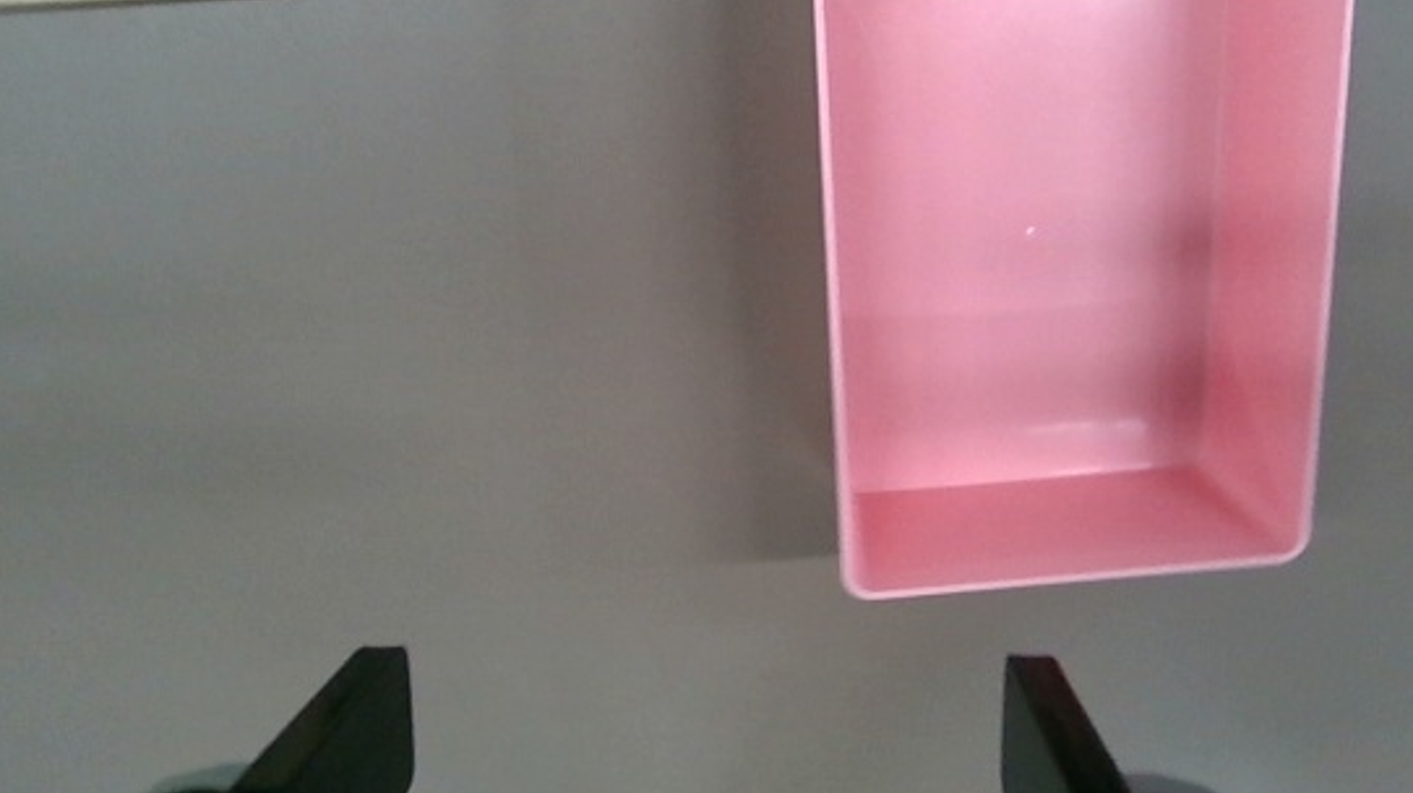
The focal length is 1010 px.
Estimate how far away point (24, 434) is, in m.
0.566
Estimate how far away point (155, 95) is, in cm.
52.3
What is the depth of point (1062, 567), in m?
0.518
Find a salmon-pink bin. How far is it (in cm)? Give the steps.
Pixel: (1080, 113)
Opposite edges: (831, 261), (1334, 238)
Span in pixels = sqrt((1334 - 831)**2 + (261 - 238)**2) = 504 px
True span ~ 25.1 cm
Depth = focal length * true span / span in pixels = 1010 * 25.1 / 504 = 50.3 cm
